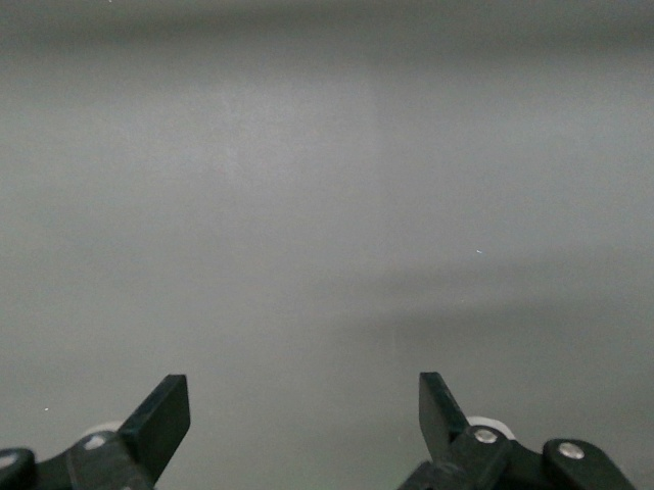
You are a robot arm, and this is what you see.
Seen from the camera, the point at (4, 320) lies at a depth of 61.1cm.
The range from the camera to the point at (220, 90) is 55.4cm.
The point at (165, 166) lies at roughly 57.2cm from the camera.
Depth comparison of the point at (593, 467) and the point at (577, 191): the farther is the point at (577, 191).
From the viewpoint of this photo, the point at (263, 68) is 54.9cm away.
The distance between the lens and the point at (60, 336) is 61.5cm.
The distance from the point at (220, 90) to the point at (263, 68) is 6.7cm.
